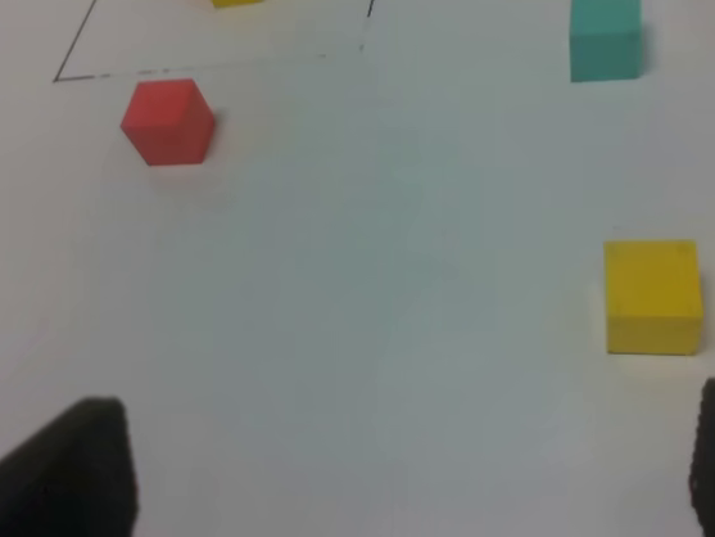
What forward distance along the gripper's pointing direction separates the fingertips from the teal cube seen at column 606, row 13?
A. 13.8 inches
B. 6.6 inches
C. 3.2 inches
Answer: A
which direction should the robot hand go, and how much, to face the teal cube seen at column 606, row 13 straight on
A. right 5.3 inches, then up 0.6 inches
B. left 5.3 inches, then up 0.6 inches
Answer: A
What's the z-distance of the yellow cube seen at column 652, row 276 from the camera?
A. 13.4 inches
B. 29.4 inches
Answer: A
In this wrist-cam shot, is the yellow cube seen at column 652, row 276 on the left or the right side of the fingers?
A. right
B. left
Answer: A
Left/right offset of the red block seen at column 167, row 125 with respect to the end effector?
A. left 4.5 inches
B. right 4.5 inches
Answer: A
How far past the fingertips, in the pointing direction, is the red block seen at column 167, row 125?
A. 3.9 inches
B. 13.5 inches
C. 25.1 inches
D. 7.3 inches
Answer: B
